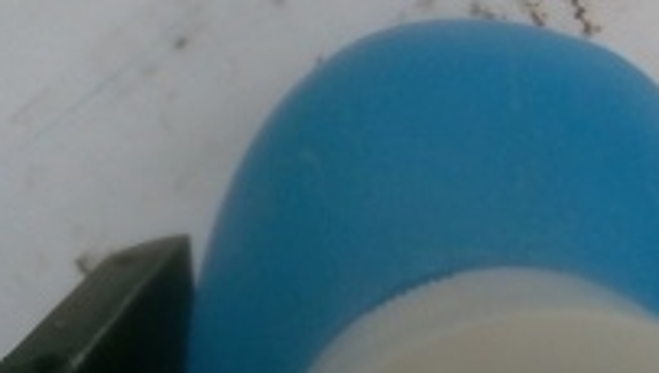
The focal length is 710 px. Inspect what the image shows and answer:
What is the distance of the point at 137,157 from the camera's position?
22.3 centimetres

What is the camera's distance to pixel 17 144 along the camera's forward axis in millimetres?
224

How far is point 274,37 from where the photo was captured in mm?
218

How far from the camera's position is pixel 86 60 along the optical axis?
221 mm

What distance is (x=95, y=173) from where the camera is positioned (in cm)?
22.4

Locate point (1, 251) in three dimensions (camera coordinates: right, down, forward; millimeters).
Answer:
(-103, 21, 227)

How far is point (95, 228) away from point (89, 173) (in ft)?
0.06

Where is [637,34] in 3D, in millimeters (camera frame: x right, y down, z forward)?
(93, -46, 214)

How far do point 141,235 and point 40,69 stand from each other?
0.190 ft

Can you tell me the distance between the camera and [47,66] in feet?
0.73

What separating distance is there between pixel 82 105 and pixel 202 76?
0.125 feet

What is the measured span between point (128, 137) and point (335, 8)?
0.245ft

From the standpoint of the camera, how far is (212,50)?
0.720 feet

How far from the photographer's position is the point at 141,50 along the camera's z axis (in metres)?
0.22

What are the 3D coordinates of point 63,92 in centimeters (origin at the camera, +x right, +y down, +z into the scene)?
(-8.1, -2.8, 22.2)

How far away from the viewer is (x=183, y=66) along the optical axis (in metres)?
0.22
